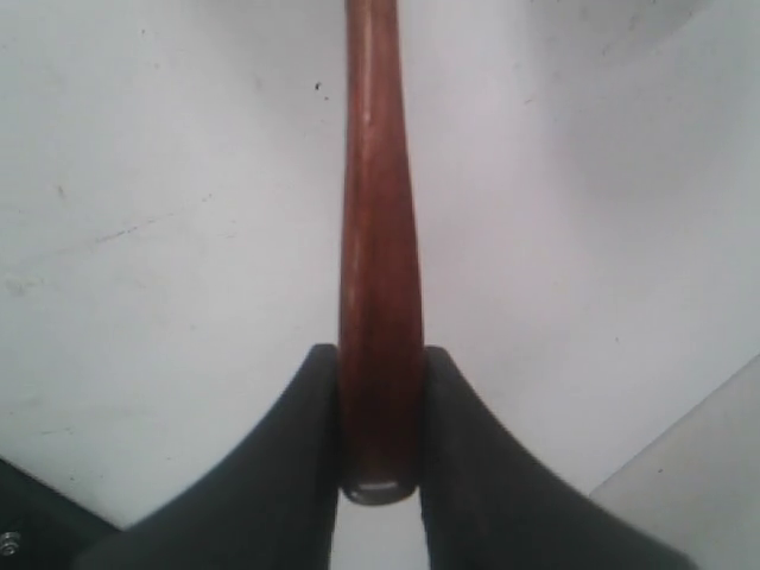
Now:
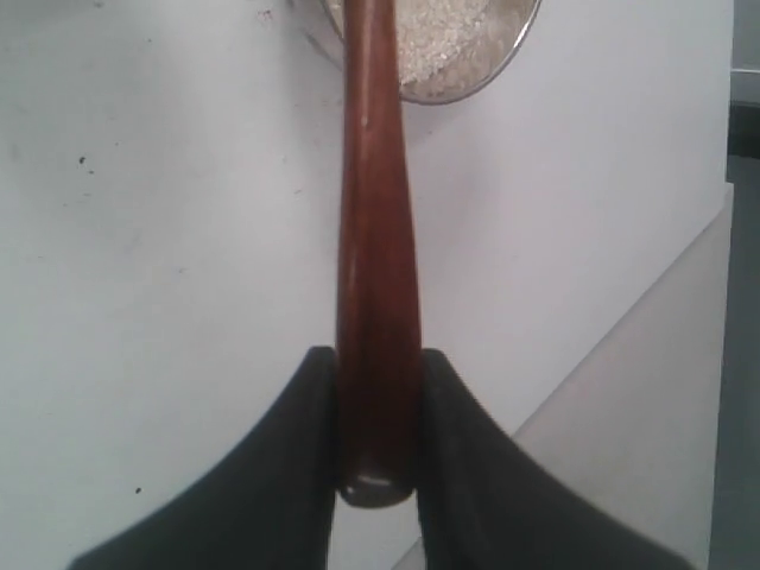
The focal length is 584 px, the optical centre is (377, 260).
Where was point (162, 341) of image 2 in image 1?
hidden
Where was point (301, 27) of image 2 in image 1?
out of view
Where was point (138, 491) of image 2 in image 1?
hidden
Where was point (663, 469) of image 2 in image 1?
out of view
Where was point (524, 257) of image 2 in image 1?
out of view
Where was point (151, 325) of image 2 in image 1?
hidden
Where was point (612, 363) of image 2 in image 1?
out of view
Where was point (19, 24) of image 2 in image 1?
out of view
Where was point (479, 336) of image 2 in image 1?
[717, 255]
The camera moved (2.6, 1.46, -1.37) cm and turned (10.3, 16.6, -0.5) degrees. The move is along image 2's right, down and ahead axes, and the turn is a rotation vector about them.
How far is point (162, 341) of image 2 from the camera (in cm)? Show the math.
Match in image 1: hidden, so can't triangulate
Depth ≈ 27.6 cm
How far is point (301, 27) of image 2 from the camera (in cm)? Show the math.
Match in image 1: out of view, so can't triangulate
Depth ≈ 27.7 cm
